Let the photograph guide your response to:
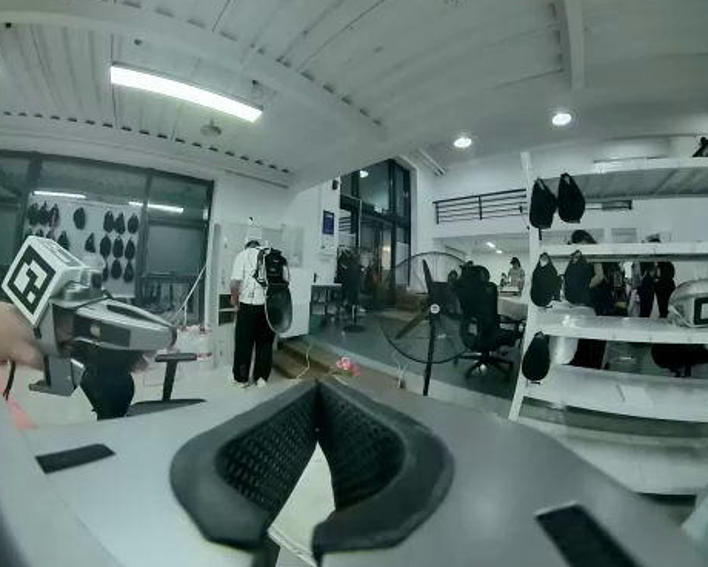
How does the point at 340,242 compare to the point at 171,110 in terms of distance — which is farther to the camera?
the point at 340,242

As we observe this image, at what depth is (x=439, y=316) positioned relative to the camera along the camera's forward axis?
161.3 cm

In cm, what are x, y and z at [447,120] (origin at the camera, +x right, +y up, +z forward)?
(96.0, 155.3, 192.9)

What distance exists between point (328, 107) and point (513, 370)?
3055 millimetres

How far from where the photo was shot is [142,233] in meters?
2.115

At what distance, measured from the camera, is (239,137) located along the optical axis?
2158 mm

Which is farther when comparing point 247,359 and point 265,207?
point 265,207

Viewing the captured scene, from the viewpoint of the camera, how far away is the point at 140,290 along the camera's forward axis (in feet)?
7.108

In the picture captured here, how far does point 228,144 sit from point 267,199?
97.3 cm

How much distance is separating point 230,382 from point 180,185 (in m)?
2.556

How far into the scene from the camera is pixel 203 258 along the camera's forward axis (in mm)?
2733

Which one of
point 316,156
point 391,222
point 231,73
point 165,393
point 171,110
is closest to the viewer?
point 165,393

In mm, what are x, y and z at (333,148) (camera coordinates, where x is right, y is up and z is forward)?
(-223, 1653, 2579)

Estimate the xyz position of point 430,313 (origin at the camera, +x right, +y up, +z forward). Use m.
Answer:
(0.529, -0.211, 1.611)

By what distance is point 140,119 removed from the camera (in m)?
1.452

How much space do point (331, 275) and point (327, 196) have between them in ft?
4.609

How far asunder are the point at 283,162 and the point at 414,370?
3053mm

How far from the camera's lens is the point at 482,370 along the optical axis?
89.16 inches

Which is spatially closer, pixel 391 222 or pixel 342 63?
pixel 342 63

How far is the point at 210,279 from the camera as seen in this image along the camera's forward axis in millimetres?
2597

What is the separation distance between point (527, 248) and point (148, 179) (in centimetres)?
730.3

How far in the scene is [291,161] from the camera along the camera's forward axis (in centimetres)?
281.7

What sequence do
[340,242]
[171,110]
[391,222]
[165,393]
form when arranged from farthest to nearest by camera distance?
[391,222] → [340,242] → [171,110] → [165,393]
